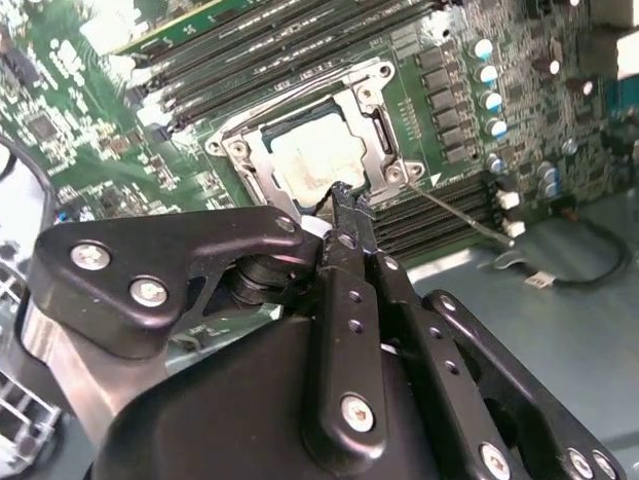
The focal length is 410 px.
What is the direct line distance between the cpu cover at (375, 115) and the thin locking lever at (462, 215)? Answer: approx 7.9 cm
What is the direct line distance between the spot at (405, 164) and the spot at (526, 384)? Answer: approx 14.5 cm
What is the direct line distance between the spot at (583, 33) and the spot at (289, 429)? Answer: approx 22.2 cm
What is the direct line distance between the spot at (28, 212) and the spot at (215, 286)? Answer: approx 20.9 cm
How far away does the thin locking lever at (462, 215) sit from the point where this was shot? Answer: Depth: 23.6 cm.
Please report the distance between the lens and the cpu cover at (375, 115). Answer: The cpu cover at (375, 115) sits about 20.6 cm away.
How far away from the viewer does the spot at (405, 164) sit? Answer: 22.1 cm from the camera.
